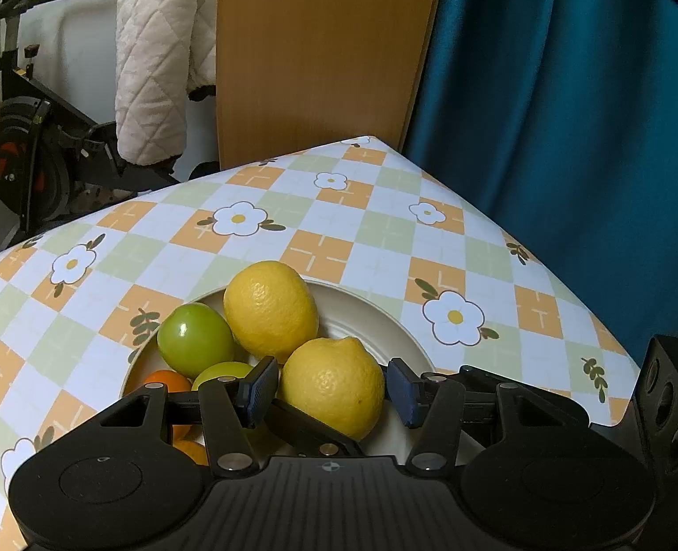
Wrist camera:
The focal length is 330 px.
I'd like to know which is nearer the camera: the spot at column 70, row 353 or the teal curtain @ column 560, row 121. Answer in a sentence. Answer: Out of the spot at column 70, row 353 and the teal curtain @ column 560, row 121, closest to the camera is the spot at column 70, row 353.
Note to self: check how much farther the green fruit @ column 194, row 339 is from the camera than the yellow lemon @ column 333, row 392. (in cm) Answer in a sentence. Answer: Subtracting the depth of the yellow lemon @ column 333, row 392 from that of the green fruit @ column 194, row 339 gives 3.6 cm.
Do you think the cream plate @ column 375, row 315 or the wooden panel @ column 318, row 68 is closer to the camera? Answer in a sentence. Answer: Of the cream plate @ column 375, row 315 and the wooden panel @ column 318, row 68, the lower depth value goes to the cream plate.
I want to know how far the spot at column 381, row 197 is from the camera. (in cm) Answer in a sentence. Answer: The estimated depth of the spot at column 381, row 197 from the camera is 36.6 cm.
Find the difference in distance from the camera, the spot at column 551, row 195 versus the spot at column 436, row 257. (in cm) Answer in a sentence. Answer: The spot at column 551, row 195 is more remote from the camera than the spot at column 436, row 257 by 6.1 cm.
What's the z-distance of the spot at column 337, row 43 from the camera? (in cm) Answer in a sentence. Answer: Relative to the camera, the spot at column 337, row 43 sits at a depth of 39.0 cm.
